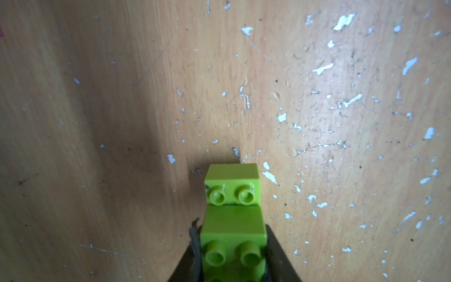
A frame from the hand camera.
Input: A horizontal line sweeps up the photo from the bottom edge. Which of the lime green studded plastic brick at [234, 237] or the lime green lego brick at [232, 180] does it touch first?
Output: the lime green studded plastic brick
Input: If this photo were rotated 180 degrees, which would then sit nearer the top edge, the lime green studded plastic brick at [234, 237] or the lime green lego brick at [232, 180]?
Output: the lime green studded plastic brick
